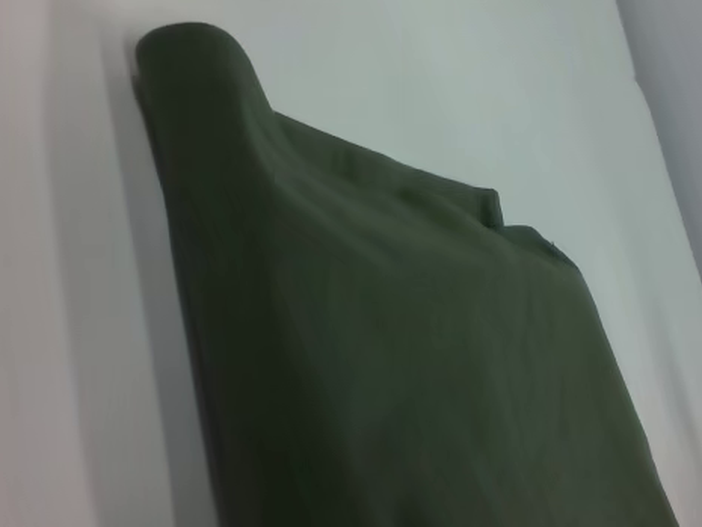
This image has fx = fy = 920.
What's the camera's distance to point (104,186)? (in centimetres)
~23.6cm.
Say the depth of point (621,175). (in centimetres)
~71.2cm.
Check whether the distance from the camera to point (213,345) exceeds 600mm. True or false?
False.
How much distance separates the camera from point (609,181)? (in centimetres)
~67.5cm.
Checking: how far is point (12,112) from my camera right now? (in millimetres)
~219mm.
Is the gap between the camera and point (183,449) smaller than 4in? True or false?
False.
